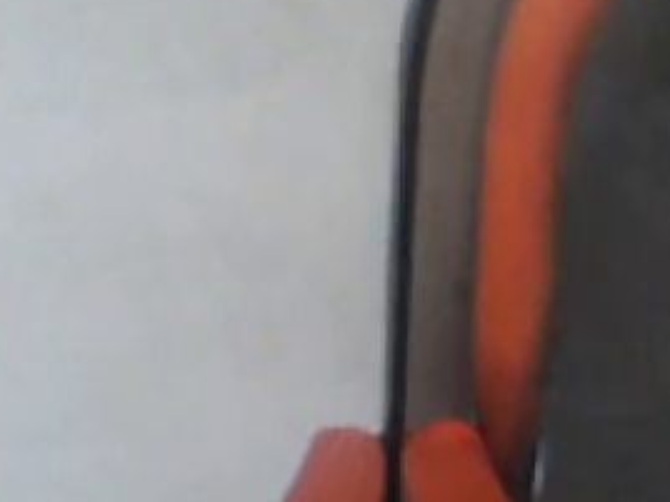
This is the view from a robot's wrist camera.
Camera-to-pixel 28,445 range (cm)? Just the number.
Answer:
16.5
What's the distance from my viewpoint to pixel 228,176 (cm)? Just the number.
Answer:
14.7
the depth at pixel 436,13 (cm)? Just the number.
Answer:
13.5
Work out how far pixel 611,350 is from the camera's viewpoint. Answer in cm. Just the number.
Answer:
14.9
